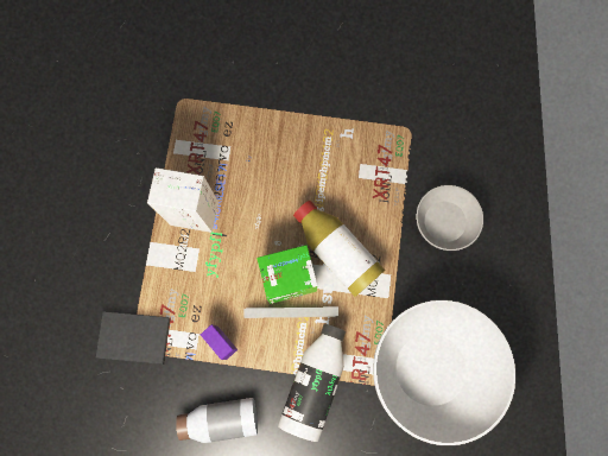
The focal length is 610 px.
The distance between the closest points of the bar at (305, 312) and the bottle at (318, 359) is 11 mm.
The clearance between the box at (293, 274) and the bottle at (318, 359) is 43 mm.
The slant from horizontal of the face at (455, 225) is 0 deg.
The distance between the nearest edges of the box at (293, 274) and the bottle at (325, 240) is 7 mm.
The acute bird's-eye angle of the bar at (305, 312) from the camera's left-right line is 1 deg.
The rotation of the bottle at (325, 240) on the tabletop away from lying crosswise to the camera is 49 deg.
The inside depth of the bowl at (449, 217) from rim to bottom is 25 mm.
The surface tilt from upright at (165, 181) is 90 deg.
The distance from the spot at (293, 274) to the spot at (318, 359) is 105 mm.
